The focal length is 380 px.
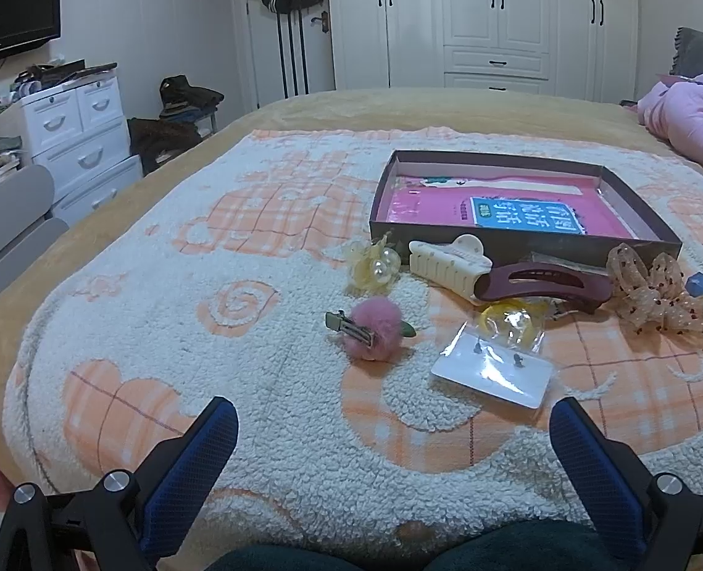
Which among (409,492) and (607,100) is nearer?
(409,492)

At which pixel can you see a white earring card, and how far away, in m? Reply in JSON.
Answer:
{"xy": [494, 371], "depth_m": 0.195}

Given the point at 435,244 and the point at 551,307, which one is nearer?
the point at 551,307

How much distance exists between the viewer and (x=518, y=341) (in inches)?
8.90

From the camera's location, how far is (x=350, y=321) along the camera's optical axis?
23.1cm

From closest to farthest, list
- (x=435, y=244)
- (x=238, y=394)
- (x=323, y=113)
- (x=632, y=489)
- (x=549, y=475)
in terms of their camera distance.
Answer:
1. (x=632, y=489)
2. (x=549, y=475)
3. (x=238, y=394)
4. (x=435, y=244)
5. (x=323, y=113)

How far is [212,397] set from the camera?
0.713 feet

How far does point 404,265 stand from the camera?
12.74 inches

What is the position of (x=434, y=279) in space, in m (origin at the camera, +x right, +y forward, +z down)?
(0.064, 0.287, -0.005)

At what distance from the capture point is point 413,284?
0.293 meters

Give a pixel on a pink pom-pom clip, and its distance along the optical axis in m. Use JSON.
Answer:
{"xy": [370, 331], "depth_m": 0.216}

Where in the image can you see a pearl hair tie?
(376,266)

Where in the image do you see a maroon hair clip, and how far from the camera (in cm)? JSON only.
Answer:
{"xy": [539, 283], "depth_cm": 24.8}

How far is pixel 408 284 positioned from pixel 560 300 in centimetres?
11.7

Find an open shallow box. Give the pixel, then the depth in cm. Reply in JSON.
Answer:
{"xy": [607, 201], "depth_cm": 41.8}

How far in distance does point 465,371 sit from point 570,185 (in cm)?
39.8

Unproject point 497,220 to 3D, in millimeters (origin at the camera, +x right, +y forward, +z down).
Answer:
(154, 379, -71)

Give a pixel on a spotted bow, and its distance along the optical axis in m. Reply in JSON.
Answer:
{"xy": [657, 291], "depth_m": 0.210}

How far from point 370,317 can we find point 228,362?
3.96 inches

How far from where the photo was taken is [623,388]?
0.590 feet

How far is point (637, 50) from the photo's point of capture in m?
1.898

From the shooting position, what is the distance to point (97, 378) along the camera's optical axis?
0.741 ft

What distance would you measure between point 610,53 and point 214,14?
315.9 centimetres
